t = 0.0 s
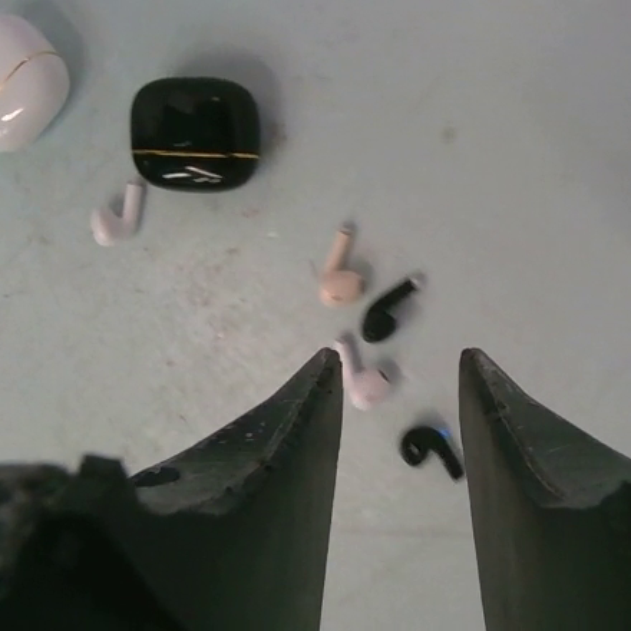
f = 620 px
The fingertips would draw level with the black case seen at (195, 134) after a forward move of 0.113 meters.
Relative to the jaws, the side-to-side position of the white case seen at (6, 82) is 0.159 meters left.
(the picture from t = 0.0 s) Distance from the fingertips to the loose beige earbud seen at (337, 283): 0.108 meters.
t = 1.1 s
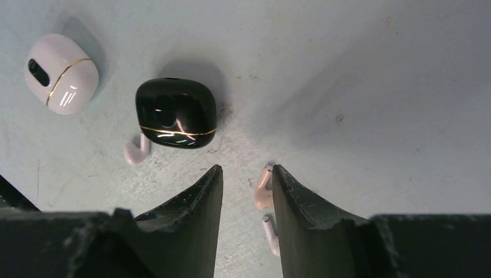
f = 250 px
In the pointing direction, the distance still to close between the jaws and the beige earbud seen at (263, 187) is 0.006 meters.
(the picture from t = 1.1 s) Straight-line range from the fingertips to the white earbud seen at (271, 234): 0.072 meters.
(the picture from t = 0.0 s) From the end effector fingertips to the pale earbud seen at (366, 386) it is 0.106 meters.
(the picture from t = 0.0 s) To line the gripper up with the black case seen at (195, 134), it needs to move 0.077 meters left.
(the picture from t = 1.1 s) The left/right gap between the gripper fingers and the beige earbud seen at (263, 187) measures 0.012 meters right.
